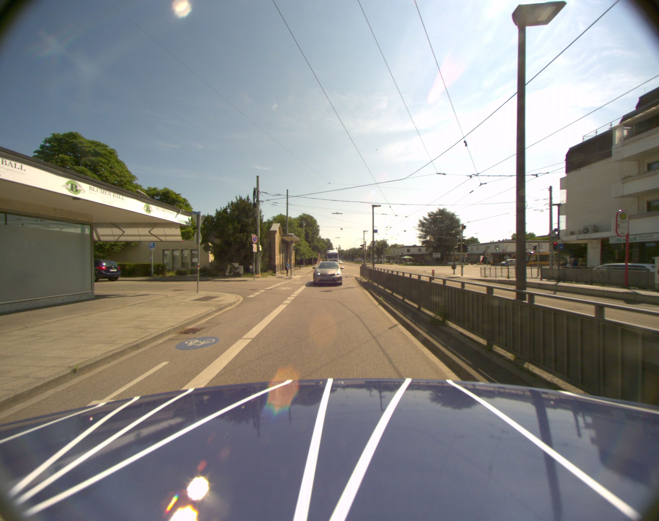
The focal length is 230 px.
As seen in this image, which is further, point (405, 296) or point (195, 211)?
point (195, 211)

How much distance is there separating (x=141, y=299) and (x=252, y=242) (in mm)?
10948

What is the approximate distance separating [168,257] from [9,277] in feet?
63.3

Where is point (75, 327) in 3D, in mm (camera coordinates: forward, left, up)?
(5568, 6149, -1551)

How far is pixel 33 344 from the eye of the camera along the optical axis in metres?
4.51

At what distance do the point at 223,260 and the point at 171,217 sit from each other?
10.2 meters

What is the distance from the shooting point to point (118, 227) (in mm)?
9795

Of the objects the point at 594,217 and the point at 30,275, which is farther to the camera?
the point at 594,217

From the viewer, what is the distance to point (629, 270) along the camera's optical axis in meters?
10.5

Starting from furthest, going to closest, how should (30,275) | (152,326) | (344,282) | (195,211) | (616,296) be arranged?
(195,211)
(344,282)
(616,296)
(30,275)
(152,326)

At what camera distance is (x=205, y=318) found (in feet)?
21.8

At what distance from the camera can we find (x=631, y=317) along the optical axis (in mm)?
6872

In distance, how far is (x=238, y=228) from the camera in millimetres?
18985

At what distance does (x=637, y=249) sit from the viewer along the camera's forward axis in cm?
1761

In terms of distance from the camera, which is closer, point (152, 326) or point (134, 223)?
point (152, 326)

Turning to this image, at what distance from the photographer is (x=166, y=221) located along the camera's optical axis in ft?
29.6

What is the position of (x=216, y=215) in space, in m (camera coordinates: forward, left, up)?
(19.47, 9.60, 3.96)

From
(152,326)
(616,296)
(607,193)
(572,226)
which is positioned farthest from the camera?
(572,226)

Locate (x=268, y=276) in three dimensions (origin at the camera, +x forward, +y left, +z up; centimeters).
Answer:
(2062, 552, -121)

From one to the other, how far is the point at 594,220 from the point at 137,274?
39.4 m

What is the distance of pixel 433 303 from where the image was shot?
217 inches

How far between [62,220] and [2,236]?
1.51 metres

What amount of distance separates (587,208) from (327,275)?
1005 inches
